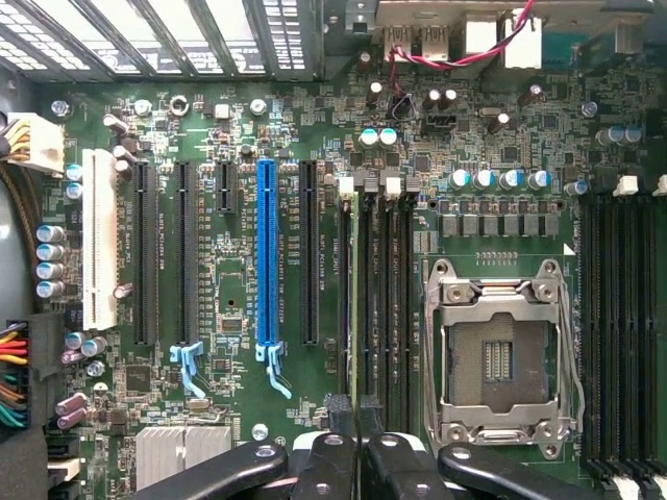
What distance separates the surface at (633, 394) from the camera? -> Roughly 20.9cm from the viewpoint.
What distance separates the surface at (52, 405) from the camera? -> Roughly 19.5cm from the viewpoint.
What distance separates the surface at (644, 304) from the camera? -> Roughly 21.1cm from the viewpoint.
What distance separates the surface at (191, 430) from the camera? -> Roughly 20.2cm from the viewpoint.
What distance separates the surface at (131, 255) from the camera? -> Roughly 20.7cm from the viewpoint.
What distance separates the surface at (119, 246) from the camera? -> Roughly 20.6cm from the viewpoint.
